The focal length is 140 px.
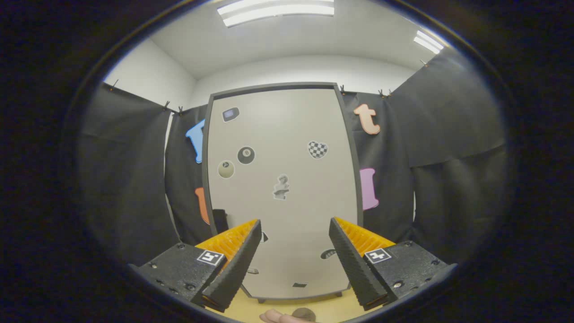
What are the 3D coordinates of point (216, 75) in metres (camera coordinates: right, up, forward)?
(-1.163, 1.575, 1.606)

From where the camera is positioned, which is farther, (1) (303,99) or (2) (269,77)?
(2) (269,77)

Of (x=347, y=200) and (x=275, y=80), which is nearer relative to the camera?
(x=347, y=200)

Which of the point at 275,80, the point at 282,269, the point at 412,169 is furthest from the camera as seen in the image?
the point at 275,80

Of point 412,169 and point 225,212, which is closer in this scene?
point 225,212

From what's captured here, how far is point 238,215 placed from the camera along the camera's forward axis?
1.071 feet

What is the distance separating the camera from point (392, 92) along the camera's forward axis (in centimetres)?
70.6

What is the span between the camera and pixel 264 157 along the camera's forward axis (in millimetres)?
345

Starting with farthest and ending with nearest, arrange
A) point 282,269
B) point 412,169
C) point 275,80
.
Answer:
point 275,80 → point 412,169 → point 282,269

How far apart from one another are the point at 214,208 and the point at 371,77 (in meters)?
2.358

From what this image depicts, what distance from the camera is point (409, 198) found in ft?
2.295

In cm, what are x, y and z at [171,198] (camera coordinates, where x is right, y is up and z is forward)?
(-97.1, -32.6, 82.7)

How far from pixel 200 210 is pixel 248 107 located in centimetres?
93.8

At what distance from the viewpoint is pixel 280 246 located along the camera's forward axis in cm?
32.4

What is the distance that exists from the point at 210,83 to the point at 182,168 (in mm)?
1615

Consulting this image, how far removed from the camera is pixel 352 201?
342 mm

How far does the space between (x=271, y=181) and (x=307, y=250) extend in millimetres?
244

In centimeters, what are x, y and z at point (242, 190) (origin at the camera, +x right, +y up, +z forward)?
(-11.9, -7.8, 33.4)

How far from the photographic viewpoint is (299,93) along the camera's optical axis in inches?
14.43

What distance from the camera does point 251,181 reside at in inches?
13.30

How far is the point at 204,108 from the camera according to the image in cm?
99.0

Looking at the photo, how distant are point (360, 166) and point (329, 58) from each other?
194.3 centimetres

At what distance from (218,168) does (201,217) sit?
82.9 centimetres
